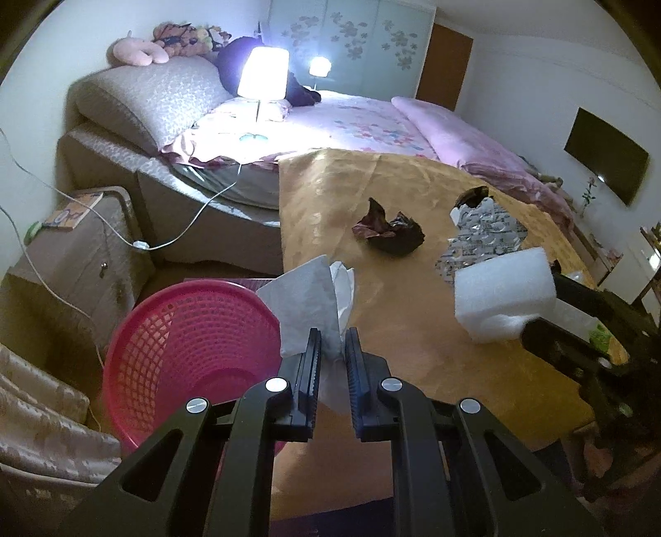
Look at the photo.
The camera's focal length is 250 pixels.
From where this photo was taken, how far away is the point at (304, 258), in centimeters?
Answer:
23.7 centimeters.
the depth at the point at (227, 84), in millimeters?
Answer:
That's 1095 millimeters.
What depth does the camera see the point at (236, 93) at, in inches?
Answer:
Somewhere near 44.7 inches.
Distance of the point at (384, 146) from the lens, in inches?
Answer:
The camera is 36.7 inches from the point at (384, 146).
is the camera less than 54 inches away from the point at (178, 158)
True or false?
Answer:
True.
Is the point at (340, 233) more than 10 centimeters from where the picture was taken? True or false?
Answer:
True.
